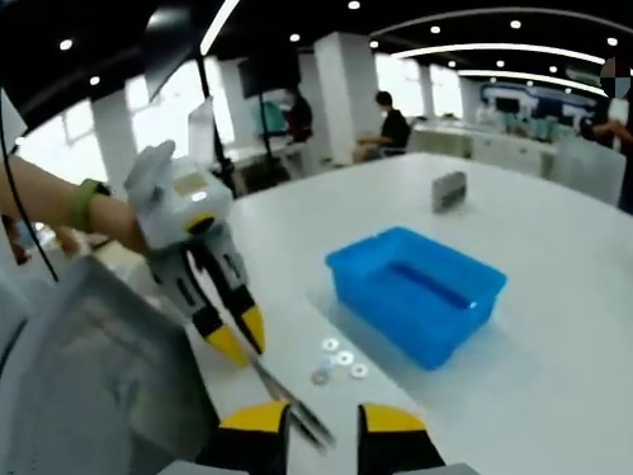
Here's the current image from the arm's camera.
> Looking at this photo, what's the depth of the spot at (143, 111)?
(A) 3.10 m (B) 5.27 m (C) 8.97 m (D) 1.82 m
(A) 3.10 m
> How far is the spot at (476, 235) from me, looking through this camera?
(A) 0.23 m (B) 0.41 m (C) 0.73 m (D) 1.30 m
(B) 0.41 m
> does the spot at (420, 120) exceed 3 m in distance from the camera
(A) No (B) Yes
(B) Yes
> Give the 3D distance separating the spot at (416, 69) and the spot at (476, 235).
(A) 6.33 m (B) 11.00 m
(A) 6.33 m
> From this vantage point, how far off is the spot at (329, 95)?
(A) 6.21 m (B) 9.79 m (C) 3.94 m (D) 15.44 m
(C) 3.94 m
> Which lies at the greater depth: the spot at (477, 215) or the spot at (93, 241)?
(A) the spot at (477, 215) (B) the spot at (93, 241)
(B) the spot at (93, 241)
